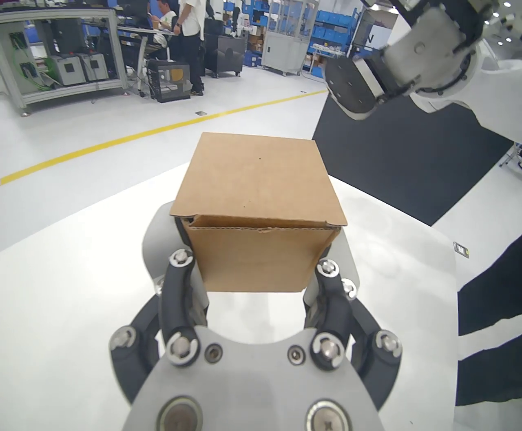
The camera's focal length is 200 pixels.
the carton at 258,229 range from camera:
9.2 cm.
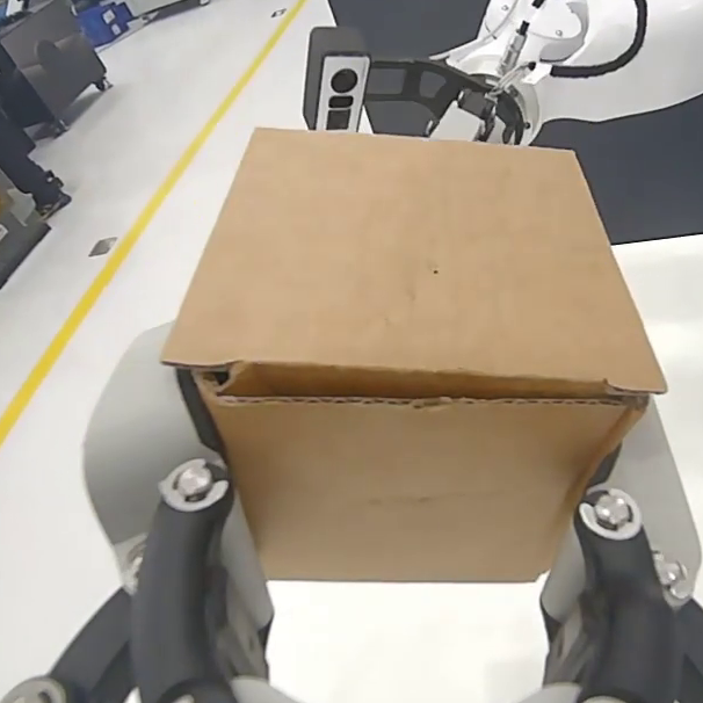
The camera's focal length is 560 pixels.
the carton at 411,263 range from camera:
10.6 cm.
